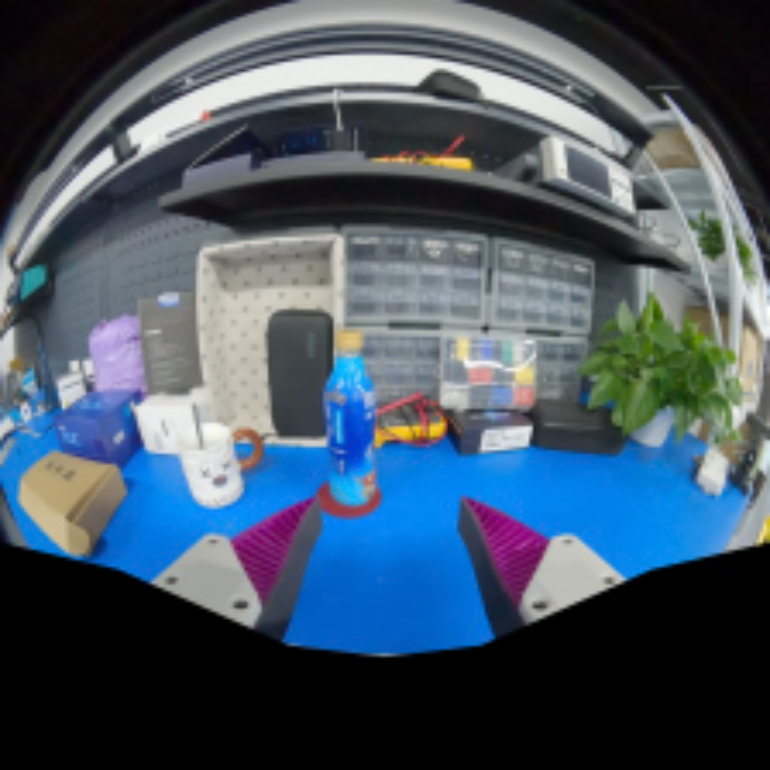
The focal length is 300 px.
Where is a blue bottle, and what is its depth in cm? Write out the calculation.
Position in the image: (348, 397)
Edge pixels: (328, 418), (373, 416)
Span in the image = √((373 - 328)² + (418 - 416)²) = 45 px
True span ≈ 5.1 cm
Depth = focal length × true span / span in the image = 300 × 5.1 / 45 = 34.0 cm
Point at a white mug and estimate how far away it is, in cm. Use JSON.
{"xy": [211, 472], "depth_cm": 31.3}
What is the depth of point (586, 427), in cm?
45.5
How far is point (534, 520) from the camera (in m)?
0.336
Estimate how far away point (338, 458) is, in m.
0.350
